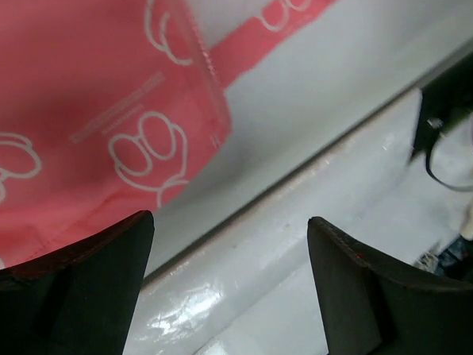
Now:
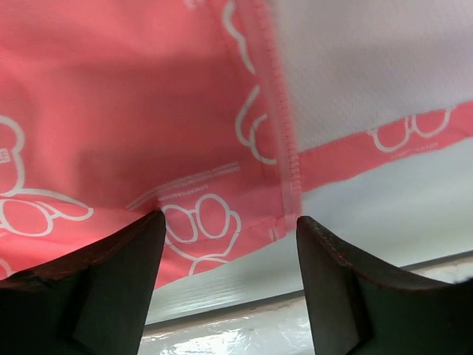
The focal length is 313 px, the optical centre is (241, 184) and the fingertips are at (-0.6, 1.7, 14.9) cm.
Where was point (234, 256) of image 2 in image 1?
[192, 173]
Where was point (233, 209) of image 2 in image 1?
[174, 122]
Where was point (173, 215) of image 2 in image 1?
[121, 147]
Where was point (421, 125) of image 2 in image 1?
[292, 0]
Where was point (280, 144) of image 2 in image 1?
[190, 43]
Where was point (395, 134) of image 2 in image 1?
[276, 13]
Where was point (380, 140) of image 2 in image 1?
[267, 21]
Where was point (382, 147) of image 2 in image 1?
[271, 27]
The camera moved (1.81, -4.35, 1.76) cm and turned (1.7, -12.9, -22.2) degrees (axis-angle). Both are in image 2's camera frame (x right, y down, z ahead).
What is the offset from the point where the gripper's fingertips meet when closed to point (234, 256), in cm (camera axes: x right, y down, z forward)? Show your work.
In image 1: (192, 173)
Lens distortion: small
Corrected for the turn = (192, 173) rotated by (-1.7, 12.9, 22.2) degrees = (267, 178)
Disparity in y = 178 - 256 = -78 px
Pixels from centre = 178 - 184 = -6 px
Depth = (focal length × move down - pixels from centre × move ahead) / disparity = (313 × (-4.35) - (-6) × 1.76) / (-78) = (-1361.55 - (-10.56)) / (-78) = -1350.99 / (-78) = 17.3 cm
Right of the camera = (x - centre x) × depth / focal length = (234 - 241) × 17.3 / 313 = -0.4 cm
Down from the camera = (y - centre y) × depth / focal length = (256 - 184) × 17.3 / 313 = 4.0 cm
From the fingertips = (right, down, depth) - fingertips = (-0.4, 4.0, 17.3) - (-0.6, 1.7, 14.9) = (0.2, 2.3, 2.4) cm
Would closing now pinch that exact spot? no
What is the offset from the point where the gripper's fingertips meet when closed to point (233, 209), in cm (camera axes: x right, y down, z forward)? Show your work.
In image 1: (174, 122)
Lens distortion: small
Corrected for the turn = (174, 122) rotated by (-1.7, 12.9, 22.2) degrees = (270, 125)
Disparity in y = 125 - 209 = -84 px
Pixels from centre = 125 - 184 = -59 px
Depth = (focal length × move down - pixels from centre × move ahead) / disparity = (313 × (-4.35) - (-59) × 1.76) / (-84) = (-1361.55 - (-103.84)) / (-84) = -1257.71 / (-84) = 15.0 cm
Right of the camera = (x - centre x) × depth / focal length = (233 - 241) × 15.0 / 313 = -0.4 cm
Down from the camera = (y - centre y) × depth / focal length = (209 - 184) × 15.0 / 313 = 1.2 cm
From the fingertips = (right, down, depth) - fingertips = (-0.4, 1.2, 15.0) - (-0.6, 1.7, 14.9) = (0.2, -0.5, 0.1) cm
Would closing now pinch that exact spot? yes
